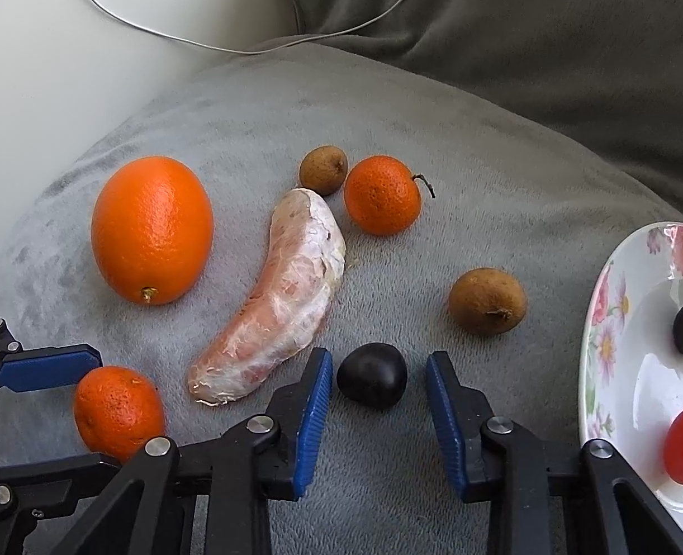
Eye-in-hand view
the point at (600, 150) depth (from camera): 20 centimeters
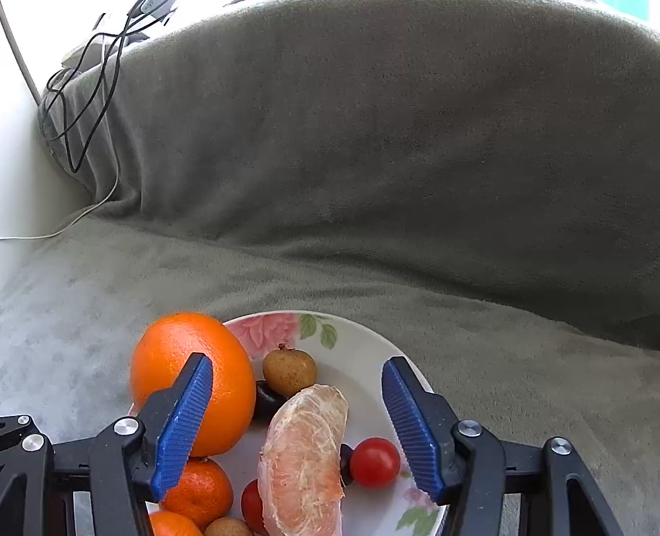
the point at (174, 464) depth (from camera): 7 centimeters
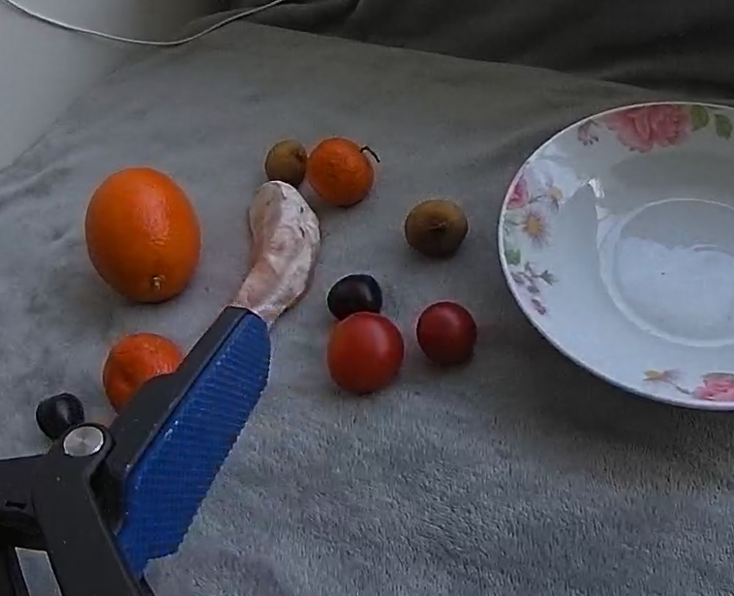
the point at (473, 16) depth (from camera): 40 centimeters
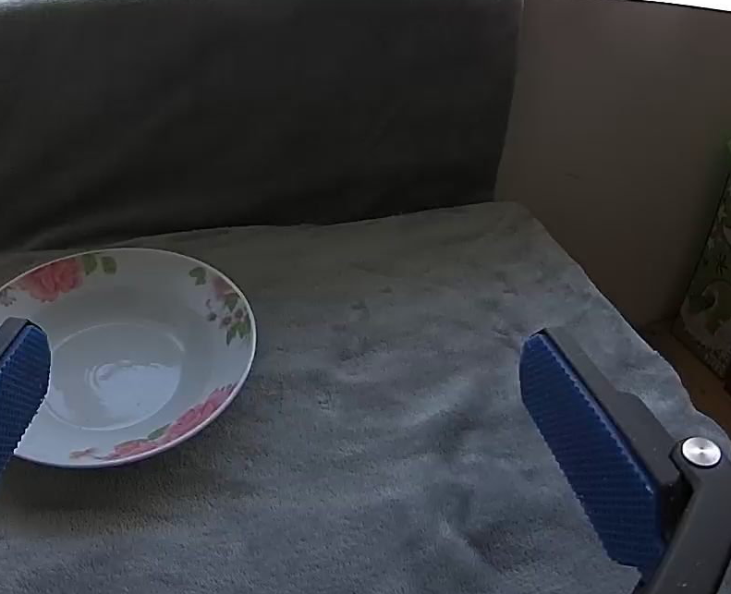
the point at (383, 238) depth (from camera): 44 centimeters
